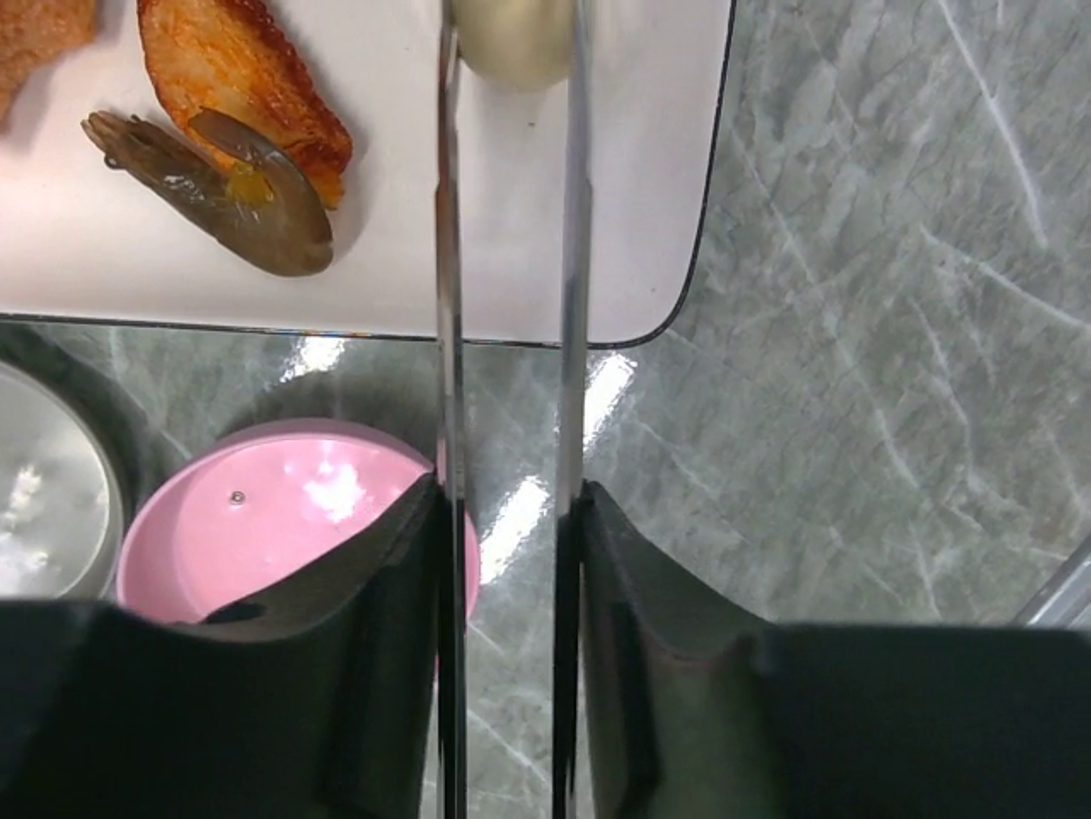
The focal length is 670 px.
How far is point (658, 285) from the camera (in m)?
0.203
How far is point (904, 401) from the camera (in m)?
0.250
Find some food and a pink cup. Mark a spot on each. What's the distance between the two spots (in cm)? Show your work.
Food: pixel (40, 29), depth: about 16.9 cm
Pink cup: pixel (282, 490), depth: about 22.4 cm
Difference across the image: about 13.1 cm
Depth difference = 22.4 - 16.9 = 5.5 cm
Straight-line distance = sqrt(difference across the image^2 + depth difference^2) = sqrt(13.1^2 + 5.5^2) = 14.2 cm
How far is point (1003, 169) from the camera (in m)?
0.227
